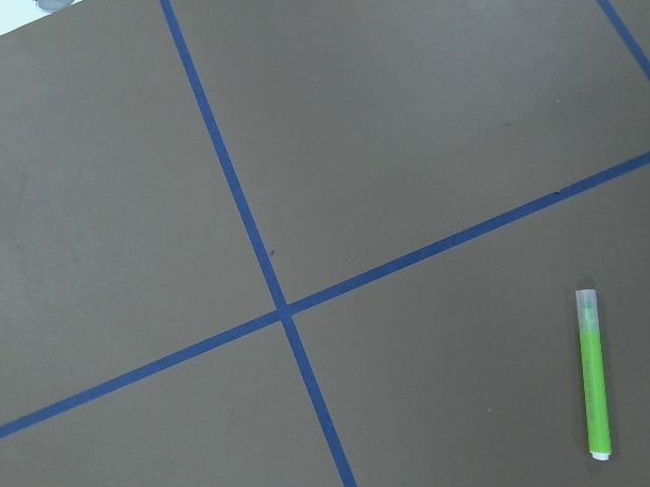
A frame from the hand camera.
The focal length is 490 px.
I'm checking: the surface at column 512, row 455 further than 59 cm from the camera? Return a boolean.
false

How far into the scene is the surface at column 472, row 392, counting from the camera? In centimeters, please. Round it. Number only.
41

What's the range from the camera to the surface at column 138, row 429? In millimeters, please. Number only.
435

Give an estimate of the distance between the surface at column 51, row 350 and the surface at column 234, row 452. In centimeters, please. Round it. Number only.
20

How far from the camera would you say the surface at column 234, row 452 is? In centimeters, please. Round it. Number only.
42

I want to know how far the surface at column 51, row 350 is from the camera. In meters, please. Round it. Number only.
0.46

